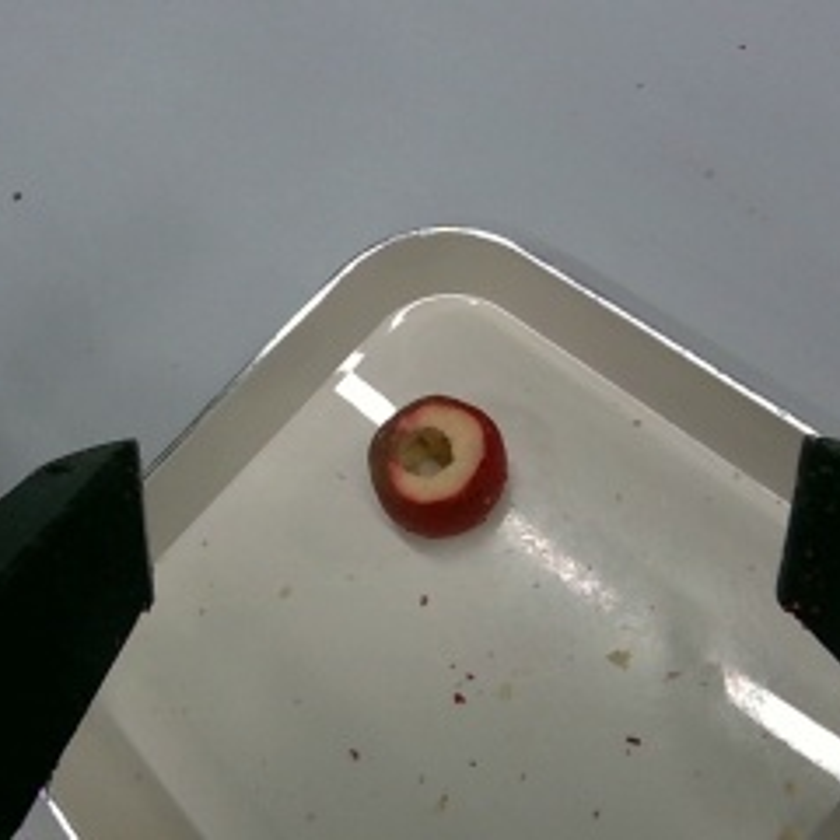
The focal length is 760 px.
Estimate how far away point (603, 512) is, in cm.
16.0
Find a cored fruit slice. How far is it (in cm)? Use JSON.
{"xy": [439, 460], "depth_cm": 15.8}
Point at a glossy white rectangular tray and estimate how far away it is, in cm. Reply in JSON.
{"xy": [540, 677], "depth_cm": 15.1}
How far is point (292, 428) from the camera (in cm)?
18.5
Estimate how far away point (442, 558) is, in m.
0.164
